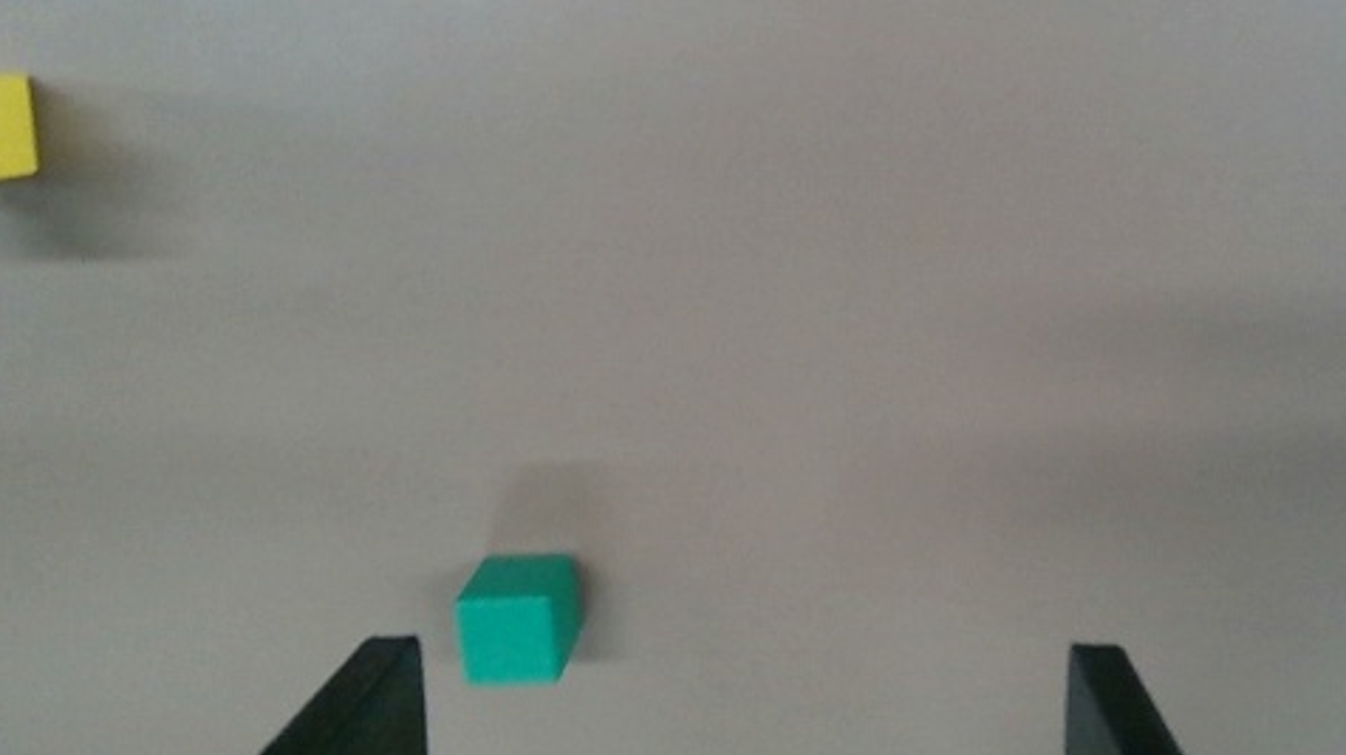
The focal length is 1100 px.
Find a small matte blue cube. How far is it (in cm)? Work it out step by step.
Position in the image: (518, 606)
Opposite edges: (518, 555), (518, 682)
Size in pixels = 682 - 555 = 127 px
Physical size ≈ 6.6 cm
Depth = focal length · physical size / size in pixels = 1100 · 6.6 / 127 = 57.2 cm
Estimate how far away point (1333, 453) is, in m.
0.583
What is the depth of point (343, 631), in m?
0.610
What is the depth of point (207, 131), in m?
0.552
